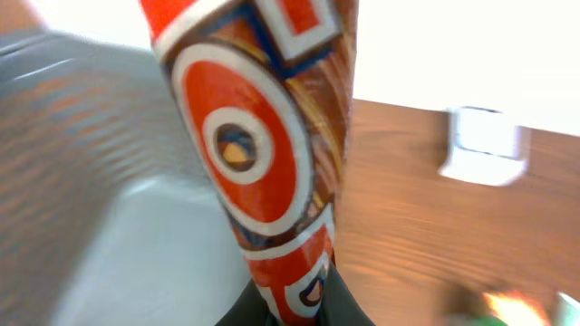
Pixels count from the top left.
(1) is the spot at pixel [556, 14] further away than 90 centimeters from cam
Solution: nope
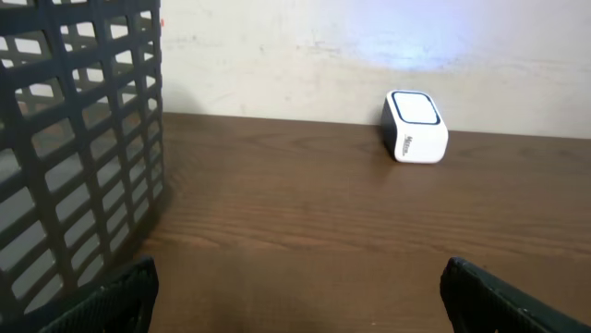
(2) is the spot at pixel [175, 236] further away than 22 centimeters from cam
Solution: yep
